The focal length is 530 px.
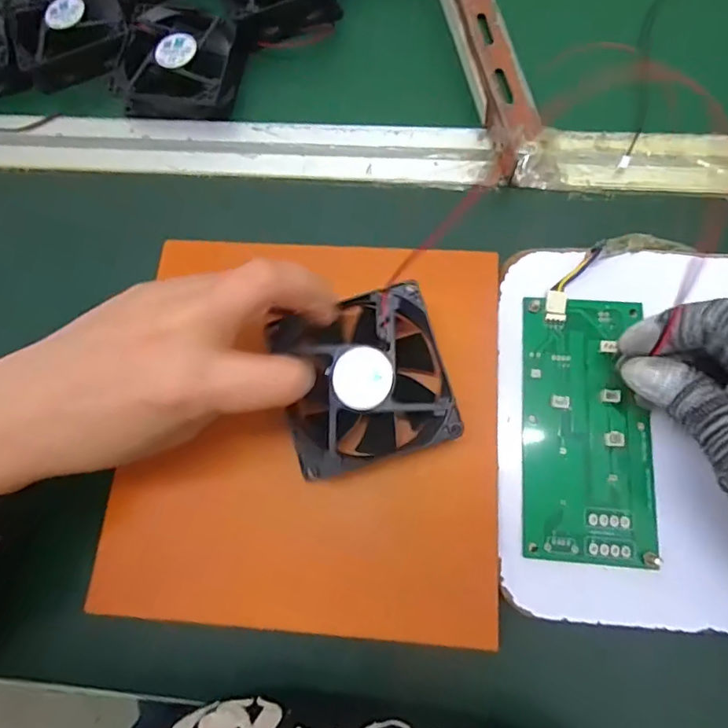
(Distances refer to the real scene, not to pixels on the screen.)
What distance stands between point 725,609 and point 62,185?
647 millimetres

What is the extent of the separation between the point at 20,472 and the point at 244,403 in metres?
0.093

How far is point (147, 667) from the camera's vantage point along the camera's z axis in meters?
0.310

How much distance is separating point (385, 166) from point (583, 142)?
0.132 metres

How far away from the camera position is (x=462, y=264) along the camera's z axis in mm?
300

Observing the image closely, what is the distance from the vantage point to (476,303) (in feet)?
0.975

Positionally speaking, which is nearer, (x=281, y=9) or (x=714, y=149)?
(x=714, y=149)

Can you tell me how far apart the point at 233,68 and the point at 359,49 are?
117 millimetres

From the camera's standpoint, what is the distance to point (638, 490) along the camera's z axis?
270mm

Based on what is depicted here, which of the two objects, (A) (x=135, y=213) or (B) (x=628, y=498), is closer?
(B) (x=628, y=498)

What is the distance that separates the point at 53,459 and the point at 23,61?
311 millimetres

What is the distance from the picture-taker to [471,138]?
33.8 cm

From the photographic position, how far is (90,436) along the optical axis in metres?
0.220

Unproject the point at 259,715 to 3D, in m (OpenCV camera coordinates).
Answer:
(-0.043, 0.147, 0.247)

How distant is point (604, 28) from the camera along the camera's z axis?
0.493m

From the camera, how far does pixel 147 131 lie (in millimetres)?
365

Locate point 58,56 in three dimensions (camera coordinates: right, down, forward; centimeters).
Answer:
(-21.8, -22.1, 36.5)

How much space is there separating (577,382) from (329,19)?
12.49 inches

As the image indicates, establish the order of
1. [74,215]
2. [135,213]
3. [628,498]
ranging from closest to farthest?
[628,498]
[74,215]
[135,213]

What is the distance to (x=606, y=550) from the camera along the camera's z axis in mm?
268

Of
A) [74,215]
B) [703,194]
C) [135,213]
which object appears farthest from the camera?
[135,213]

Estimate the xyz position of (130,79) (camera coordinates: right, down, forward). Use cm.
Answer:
(-16.1, -19.9, 35.4)

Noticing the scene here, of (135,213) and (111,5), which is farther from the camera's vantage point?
(135,213)
